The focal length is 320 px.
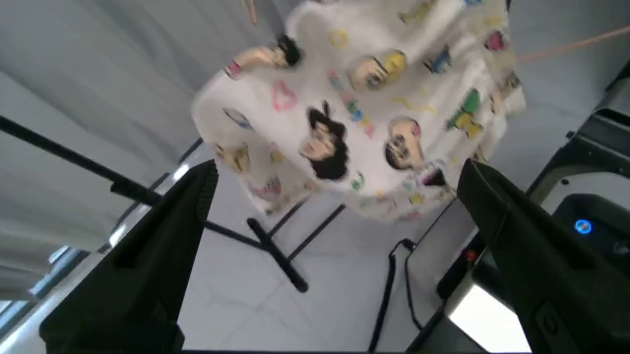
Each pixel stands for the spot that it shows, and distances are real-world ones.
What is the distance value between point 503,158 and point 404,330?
698mm

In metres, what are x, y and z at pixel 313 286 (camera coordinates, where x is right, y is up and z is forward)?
(0.002, -0.406, 1.190)

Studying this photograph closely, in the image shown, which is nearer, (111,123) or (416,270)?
(416,270)

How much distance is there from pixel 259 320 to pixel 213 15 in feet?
4.285

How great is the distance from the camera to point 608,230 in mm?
350

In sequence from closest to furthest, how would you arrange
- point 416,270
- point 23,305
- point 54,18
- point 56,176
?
point 416,270
point 54,18
point 56,176
point 23,305

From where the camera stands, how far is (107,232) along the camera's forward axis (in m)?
1.639

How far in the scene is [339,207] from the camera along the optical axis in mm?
1275

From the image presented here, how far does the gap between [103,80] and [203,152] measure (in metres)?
0.548

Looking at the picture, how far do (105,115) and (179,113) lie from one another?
0.321 metres

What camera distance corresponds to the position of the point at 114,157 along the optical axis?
4.815 feet

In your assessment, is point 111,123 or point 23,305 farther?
point 23,305

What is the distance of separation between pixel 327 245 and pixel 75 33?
1.196 m

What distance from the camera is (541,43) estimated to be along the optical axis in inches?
49.85

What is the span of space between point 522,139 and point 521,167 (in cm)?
11.5

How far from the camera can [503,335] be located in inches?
12.44

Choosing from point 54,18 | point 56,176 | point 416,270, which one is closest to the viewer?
point 416,270

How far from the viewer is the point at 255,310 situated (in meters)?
1.231

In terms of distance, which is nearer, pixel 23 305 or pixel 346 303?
pixel 346 303

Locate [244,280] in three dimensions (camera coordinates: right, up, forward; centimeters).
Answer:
(-27.9, -42.1, 130.2)

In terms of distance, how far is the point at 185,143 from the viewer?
1.683 m

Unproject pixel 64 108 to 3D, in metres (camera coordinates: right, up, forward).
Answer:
(-0.965, 0.270, 1.222)

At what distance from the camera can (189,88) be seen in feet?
4.967
